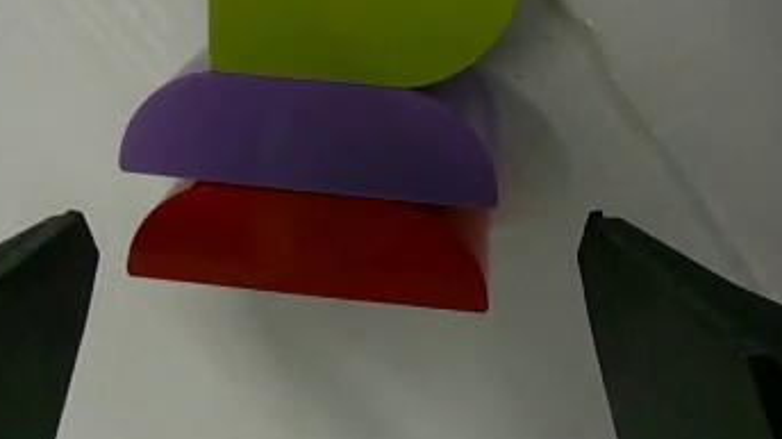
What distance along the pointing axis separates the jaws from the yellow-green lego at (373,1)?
0.021 meters forward.
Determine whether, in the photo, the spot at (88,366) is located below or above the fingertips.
Below.
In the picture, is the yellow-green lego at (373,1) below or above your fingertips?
Above.
